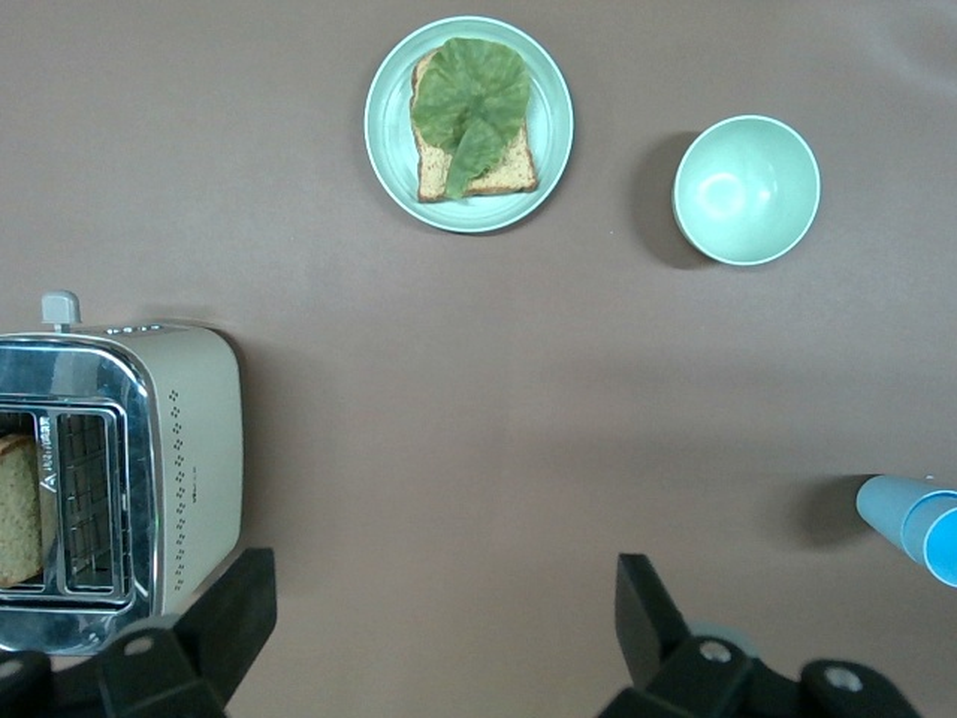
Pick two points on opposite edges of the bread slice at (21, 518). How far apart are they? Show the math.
Real size ≈ 11.1 cm
Edge pixels: (21, 436), (21, 581)
Size in pixels = 581 - 436 = 145 px
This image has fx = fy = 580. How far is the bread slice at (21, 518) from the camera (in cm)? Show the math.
Depth = focal length · real size / size in pixels = 580 · 11.1 / 145 = 44.4 cm
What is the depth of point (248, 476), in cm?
61.4
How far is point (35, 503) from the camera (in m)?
0.440
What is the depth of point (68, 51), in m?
0.562
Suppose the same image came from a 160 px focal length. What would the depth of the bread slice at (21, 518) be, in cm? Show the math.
Depth = focal length · real size / size in pixels = 160 · 11.1 / 145 = 12.2 cm
